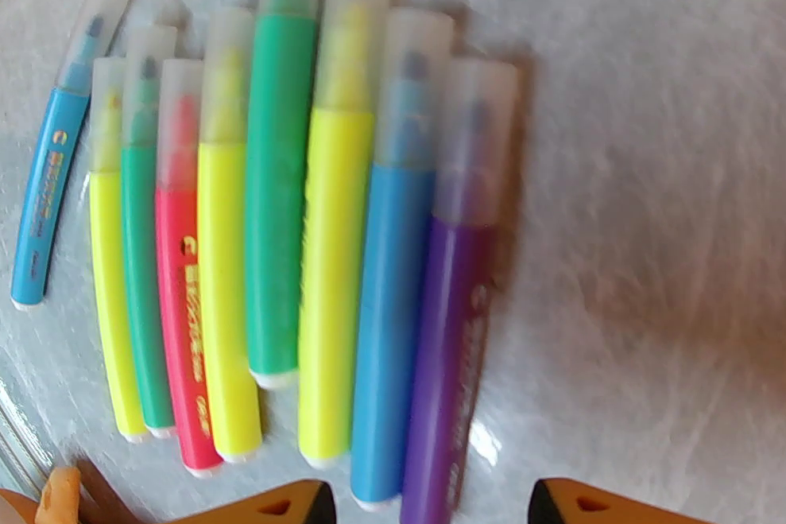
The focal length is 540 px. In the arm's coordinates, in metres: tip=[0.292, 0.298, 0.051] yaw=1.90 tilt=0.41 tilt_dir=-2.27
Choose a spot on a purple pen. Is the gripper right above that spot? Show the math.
Purple pen: pixel (453, 343)
Spot straight below the gripper: (458, 404)
Offset right in the picture ≈ -0.001 m
Offset up in the picture ≈ 0.017 m
Picture right, in the arm's axes = (cos(yaw), sin(yaw)) = (cos(1.90), sin(1.90)) = (-0.323, 0.946)
Picture up, in the arm's axes = (-sin(yaw), cos(yaw)) = (-0.946, -0.323)
Move = offset right · picture right + offset up · picture up = -0.001 · (-0.323, 0.946) + 0.017 · (-0.946, -0.323) = (-0.016, -0.006) m
New position = tip + move = (0.292, 0.298) + (-0.016, -0.006) = (0.276, 0.292) m
Distance to move = √((-0.016)² + (-0.006)²) = 0.017 m
Lined up (within 0.02 m)? 0.017 < 0.02, so yes
